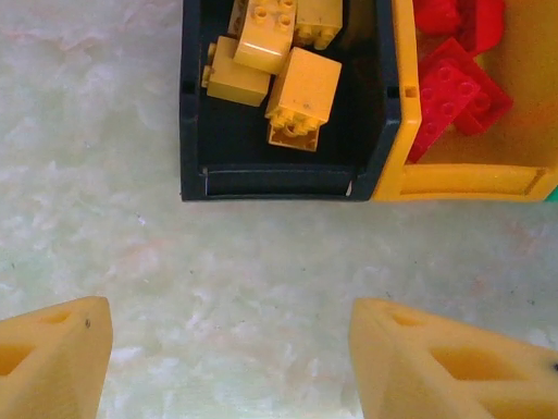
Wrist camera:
The distance separating the black bin at [205, 183] from the fingertips is 15.9 cm.
From the hand's current position, the orange bin at [465, 183] is to the right.
Depth-wise, along the approach, the orange bin at [465, 183] lies in front of the fingers by 16.3 cm.
